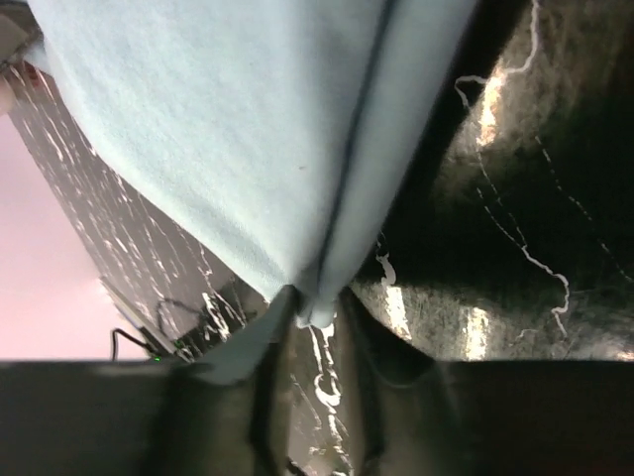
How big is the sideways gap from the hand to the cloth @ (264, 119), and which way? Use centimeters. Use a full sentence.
The lateral shift required before the jaws line up with the cloth @ (264, 119) is 1.7 centimeters to the left.
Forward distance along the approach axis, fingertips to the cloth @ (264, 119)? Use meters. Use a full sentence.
Along the tool axis, the cloth @ (264, 119) sits beyond the tool tip by 0.032 meters.
